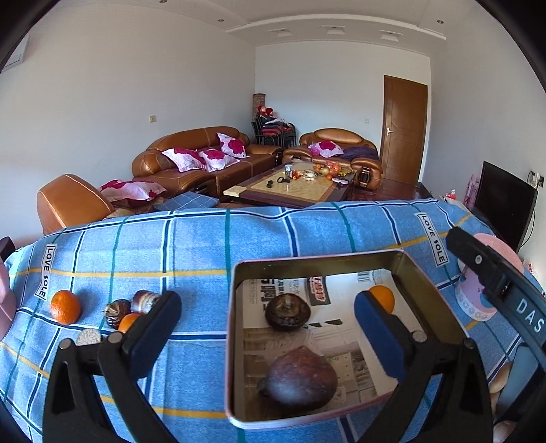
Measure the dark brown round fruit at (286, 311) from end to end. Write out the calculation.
Actual span ~ 4.1 cm
Endpoints: (267, 322), (306, 302)
Span in the image = sqrt((306 - 267)**2 + (322 - 302)**2) = 44 px
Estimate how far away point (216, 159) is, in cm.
226.2
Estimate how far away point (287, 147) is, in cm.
364.1
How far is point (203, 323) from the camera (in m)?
0.19
